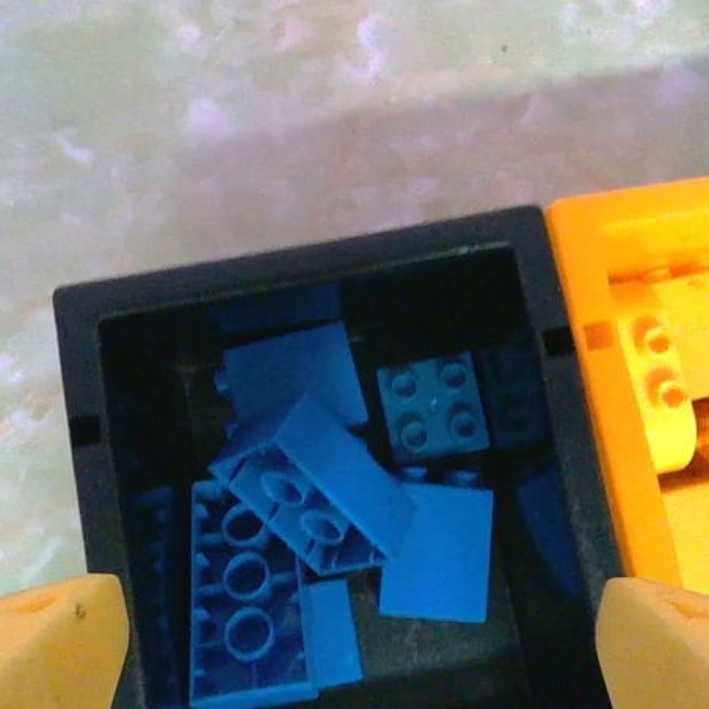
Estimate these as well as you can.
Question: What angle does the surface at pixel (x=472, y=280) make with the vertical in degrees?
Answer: 4

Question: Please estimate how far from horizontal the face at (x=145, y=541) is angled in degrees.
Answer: 89

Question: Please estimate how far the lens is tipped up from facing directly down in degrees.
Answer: 10

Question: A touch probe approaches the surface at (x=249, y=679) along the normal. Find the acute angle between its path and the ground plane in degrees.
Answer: 67

